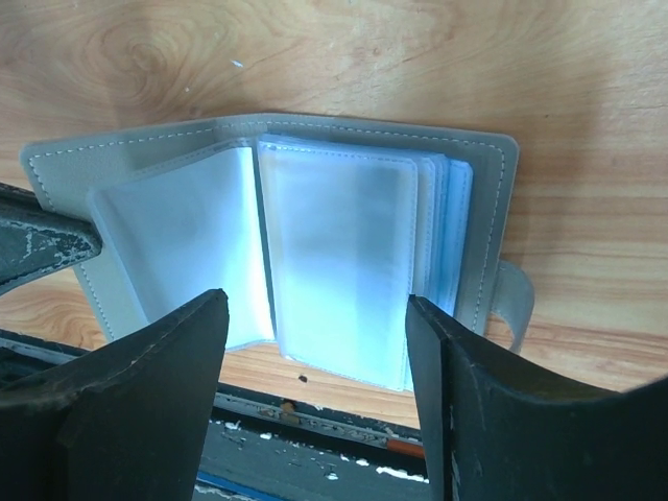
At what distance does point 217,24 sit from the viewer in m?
0.147

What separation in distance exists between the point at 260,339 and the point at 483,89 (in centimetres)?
13.3

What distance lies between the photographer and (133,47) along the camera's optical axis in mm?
164

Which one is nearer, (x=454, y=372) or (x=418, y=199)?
(x=454, y=372)

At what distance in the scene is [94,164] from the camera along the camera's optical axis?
0.139 metres

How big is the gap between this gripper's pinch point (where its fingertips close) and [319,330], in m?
0.030

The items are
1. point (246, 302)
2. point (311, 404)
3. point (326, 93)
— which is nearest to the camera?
point (326, 93)

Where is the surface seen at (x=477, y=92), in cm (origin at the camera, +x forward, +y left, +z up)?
(12.7, -4.1, 4.5)

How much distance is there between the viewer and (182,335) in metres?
0.106

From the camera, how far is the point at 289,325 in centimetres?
18.1

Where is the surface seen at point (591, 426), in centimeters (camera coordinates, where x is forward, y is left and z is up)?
(4.5, -2.6, -1.8)

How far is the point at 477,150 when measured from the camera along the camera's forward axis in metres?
0.132

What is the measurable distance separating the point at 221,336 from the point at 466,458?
8.6cm

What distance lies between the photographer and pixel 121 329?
181 millimetres

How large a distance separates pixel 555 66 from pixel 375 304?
0.091 metres

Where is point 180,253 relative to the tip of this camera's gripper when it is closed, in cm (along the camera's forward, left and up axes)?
(1.0, 4.9, 1.6)

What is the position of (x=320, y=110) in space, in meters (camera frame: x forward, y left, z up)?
(0.148, 0.004, 0.046)

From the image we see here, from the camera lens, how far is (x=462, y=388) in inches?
3.23

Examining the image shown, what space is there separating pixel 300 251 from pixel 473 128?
0.070m

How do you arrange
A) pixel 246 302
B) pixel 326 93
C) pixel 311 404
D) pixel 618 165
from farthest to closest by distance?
pixel 311 404, pixel 246 302, pixel 326 93, pixel 618 165

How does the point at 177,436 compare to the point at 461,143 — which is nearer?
the point at 177,436

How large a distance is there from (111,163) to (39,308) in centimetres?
19.9

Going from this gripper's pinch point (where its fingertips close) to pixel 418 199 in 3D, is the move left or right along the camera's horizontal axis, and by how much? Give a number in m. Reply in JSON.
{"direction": "right", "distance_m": 0.032}

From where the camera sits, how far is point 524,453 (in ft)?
0.184

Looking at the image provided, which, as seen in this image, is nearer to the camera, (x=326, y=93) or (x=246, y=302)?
(x=326, y=93)

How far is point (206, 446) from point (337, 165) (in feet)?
0.750

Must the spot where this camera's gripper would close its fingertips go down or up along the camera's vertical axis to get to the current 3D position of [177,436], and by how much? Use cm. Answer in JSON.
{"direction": "down", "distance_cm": 2.6}
